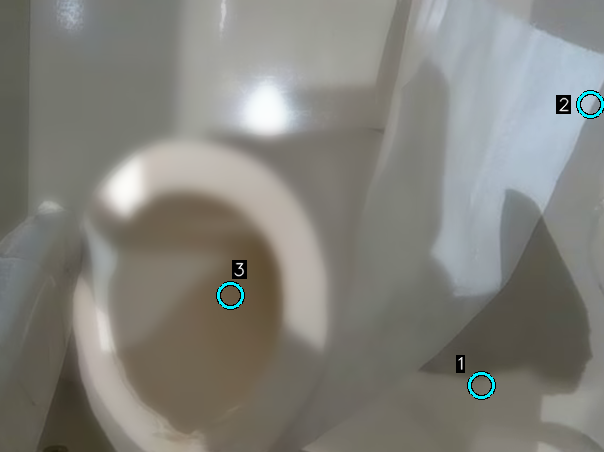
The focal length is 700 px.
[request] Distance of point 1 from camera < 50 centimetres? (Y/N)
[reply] Y.
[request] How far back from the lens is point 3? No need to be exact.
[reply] ~15 centimetres.
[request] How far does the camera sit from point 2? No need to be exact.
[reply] ~19 centimetres.
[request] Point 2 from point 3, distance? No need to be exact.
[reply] ~11 centimetres.
